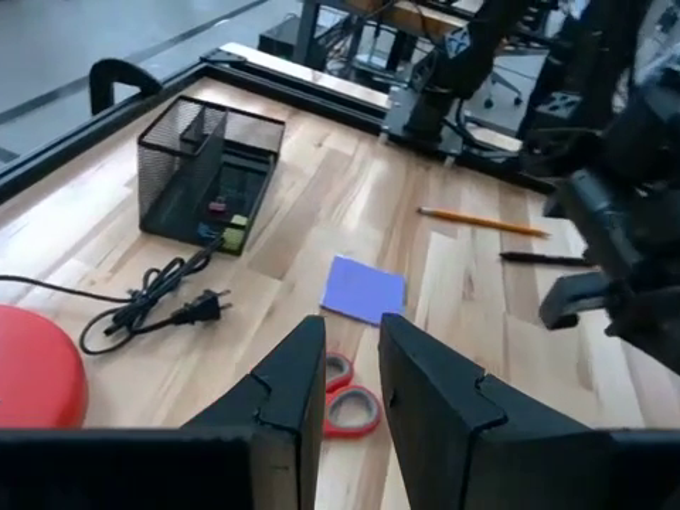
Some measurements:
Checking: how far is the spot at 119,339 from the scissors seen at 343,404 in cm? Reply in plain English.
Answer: Around 17.8 cm.
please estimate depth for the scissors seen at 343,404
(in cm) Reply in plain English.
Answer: The depth is 34.9 cm.
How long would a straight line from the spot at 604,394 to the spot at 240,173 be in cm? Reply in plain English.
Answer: I'd say 42.2 cm.
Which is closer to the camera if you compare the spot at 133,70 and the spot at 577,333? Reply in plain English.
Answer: The spot at 577,333, by the look of it.
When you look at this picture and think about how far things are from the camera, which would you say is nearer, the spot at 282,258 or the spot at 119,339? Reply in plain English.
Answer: The spot at 119,339, by the look of it.
